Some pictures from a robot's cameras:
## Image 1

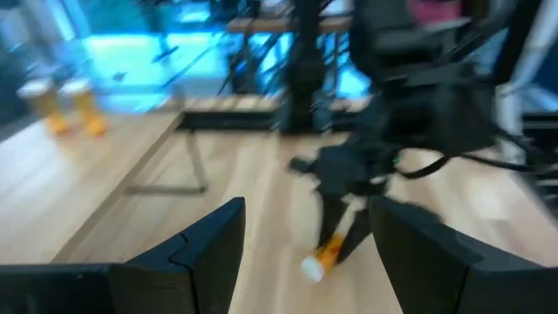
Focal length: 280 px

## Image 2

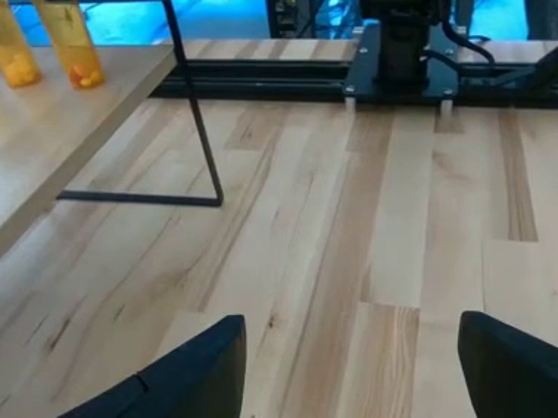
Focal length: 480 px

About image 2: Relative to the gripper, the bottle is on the left.
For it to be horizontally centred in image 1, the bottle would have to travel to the right.
